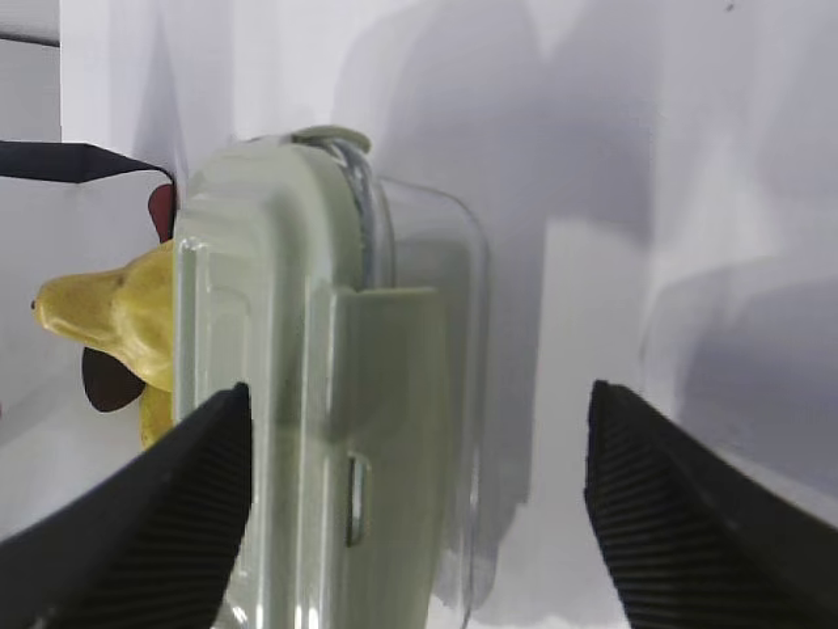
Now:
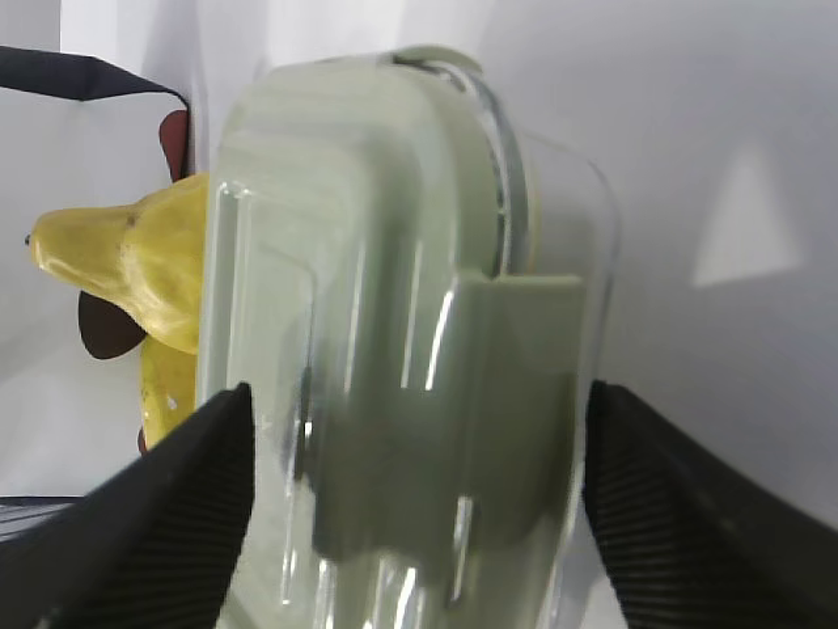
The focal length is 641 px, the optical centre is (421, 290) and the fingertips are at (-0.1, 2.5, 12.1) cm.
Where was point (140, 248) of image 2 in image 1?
[129, 303]
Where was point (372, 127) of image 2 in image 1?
[276, 189]
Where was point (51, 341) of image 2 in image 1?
[59, 398]
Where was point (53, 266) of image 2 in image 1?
[55, 325]
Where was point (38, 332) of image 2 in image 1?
[47, 391]
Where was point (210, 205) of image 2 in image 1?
[175, 258]
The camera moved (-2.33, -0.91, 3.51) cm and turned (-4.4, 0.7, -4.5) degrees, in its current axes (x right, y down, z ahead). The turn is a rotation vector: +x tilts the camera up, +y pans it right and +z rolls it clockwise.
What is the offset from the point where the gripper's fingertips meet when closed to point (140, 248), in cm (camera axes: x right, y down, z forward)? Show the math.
Match in image 1: (129, 303)
Lens distortion: small
Without the rotation = (129, 303) rotated by (4.4, -0.7, 4.5) degrees = (120, 230)
Shift in x = 120 - 140 = -20 px
Pixels from centre = 120 - 421 = -301 px
Depth = (focal length * move right - pixels from centre * move ahead) / shift = (641 * (-2.33) - (-301) * 3.51) / (-20) = (-1493.53 - (-1056.51)) / (-20) = -437.02 / (-20) = 21.9 cm
Right of the camera = (x - centre x) * depth / focal length = (140 - 421) * 21.9 / 641 = -9.6 cm
Down from the camera = (y - centre y) * depth / focal length = (248 - 290) * 21.9 / 641 = -1.4 cm
From the fingertips = (right, down, depth) - fingertips = (-9.6, -1.4, 21.9) - (-0.1, 2.5, 12.1) = (-9.5, -3.9, 9.8) cm
Between the fingers? no
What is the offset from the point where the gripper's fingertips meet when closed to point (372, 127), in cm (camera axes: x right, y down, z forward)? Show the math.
Match in image 1: (276, 189)
Lens distortion: small
Without the rotation = (276, 189) rotated by (4.4, -0.7, 4.5) degrees = (276, 126)
Shift in x = 276 - 372 = -96 px
Pixels from centre = 276 - 421 = -145 px
Depth = (focal length * move right - pixels from centre * move ahead) / shift = (641 * (-2.33) - (-145) * 3.51) / (-96) = (-1493.53 - (-508.95)) / (-96) = -984.58 / (-96) = 10.3 cm
Right of the camera = (x - centre x) * depth / focal length = (372 - 421) * 10.3 / 641 = -0.8 cm
Down from the camera = (y - centre y) * depth / focal length = (127 - 290) * 10.3 / 641 = -2.6 cm
From the fingertips = (right, down, depth) - fingertips = (-0.8, -2.6, 10.3) - (-0.1, 2.5, 12.1) = (-0.7, -5.1, -1.8) cm
Between the fingers? no
